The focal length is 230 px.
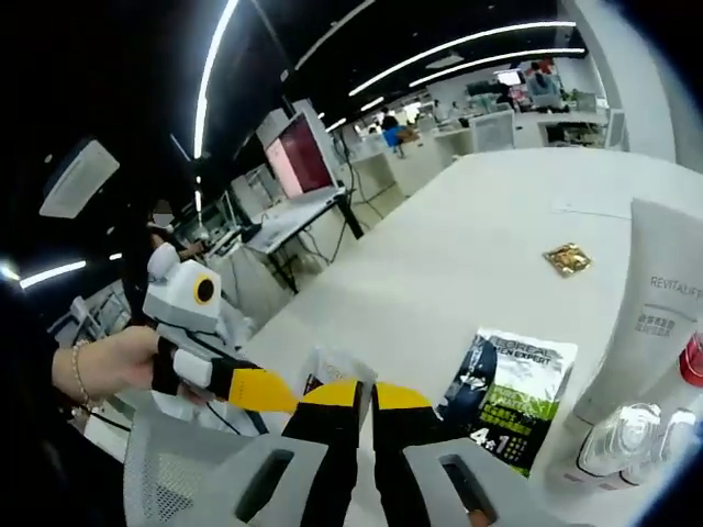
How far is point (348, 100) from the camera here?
3.984 metres

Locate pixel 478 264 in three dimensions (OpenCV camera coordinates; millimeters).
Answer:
(174, -15, 330)

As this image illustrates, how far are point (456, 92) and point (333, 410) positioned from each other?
5.759 meters

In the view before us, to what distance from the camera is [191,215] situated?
4.008 metres

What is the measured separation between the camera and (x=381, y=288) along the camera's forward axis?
1.298 feet

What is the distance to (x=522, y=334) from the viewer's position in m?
0.206

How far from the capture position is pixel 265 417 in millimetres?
261

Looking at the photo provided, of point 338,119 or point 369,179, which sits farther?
point 338,119

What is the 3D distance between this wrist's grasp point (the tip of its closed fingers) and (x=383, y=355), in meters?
0.157

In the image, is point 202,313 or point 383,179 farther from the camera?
point 383,179

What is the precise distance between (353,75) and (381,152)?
2396mm

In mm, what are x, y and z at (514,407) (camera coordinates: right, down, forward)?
(131, 118, 148)

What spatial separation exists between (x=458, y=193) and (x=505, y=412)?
569 millimetres

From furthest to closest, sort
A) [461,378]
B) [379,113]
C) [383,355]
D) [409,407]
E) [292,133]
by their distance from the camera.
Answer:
[379,113], [292,133], [383,355], [461,378], [409,407]

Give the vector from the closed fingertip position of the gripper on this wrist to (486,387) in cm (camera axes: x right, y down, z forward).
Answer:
(10.3, 5.2, 5.3)

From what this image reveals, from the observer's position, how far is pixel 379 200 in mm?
3387

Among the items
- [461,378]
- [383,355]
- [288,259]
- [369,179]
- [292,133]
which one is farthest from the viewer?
[369,179]

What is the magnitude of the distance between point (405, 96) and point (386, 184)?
2714mm

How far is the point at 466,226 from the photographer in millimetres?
431

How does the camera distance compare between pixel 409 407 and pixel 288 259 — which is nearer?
pixel 409 407

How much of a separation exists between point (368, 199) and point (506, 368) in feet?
11.661

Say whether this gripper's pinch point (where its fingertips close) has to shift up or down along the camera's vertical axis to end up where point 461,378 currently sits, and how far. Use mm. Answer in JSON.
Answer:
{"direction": "down", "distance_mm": 50}

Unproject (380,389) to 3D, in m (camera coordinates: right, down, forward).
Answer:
(0.007, 0.051, 0.094)

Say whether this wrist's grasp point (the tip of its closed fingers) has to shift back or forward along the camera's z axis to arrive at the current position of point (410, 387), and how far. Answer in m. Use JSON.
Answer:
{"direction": "forward", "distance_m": 0.098}

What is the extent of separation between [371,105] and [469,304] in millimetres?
5445

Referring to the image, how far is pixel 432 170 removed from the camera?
7.844 ft

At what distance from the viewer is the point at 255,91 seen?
38.1 cm
